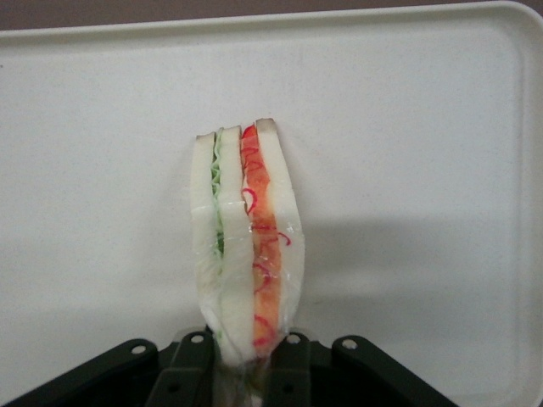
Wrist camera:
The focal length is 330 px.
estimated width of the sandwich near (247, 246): 5 cm.
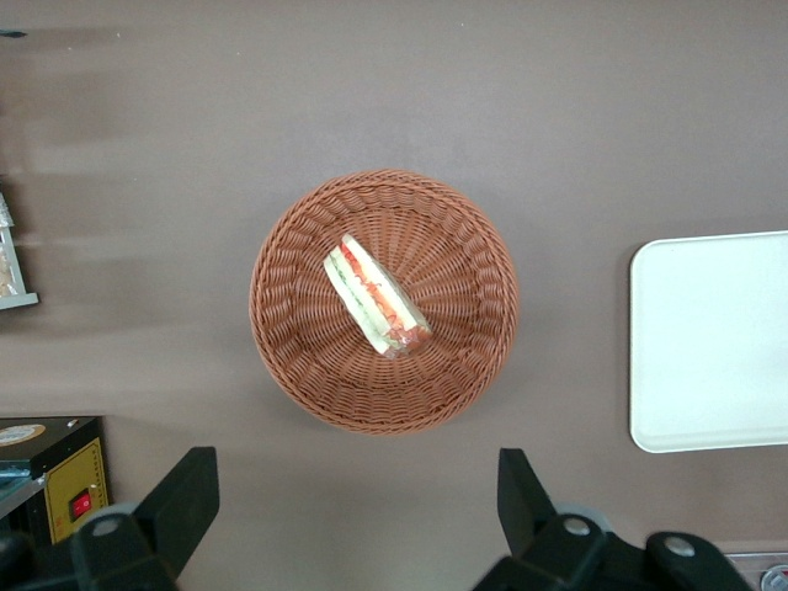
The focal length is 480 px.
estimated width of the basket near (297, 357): 29 cm.
